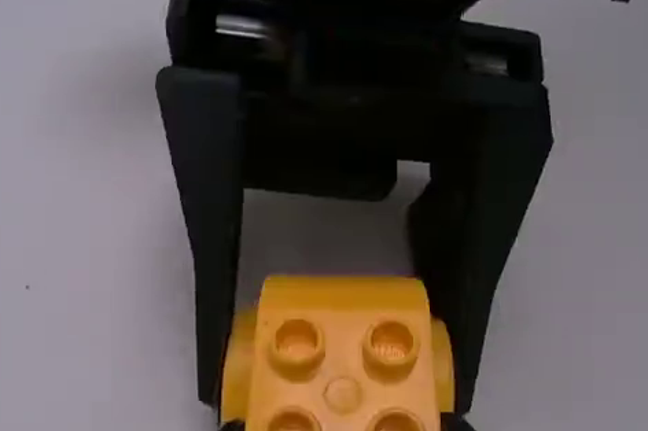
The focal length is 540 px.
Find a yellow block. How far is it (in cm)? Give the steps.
Position in the image: (348, 376)
Endpoints: (246, 426), (438, 426)
Span in pixels = 438 - 246 = 192 px
True span ≈ 3.1 cm
Depth = focal length × true span / span in pixels = 540 × 3.1 / 192 = 8.7 cm
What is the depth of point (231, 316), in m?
0.131
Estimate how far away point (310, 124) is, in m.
0.153
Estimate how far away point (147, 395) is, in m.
0.152
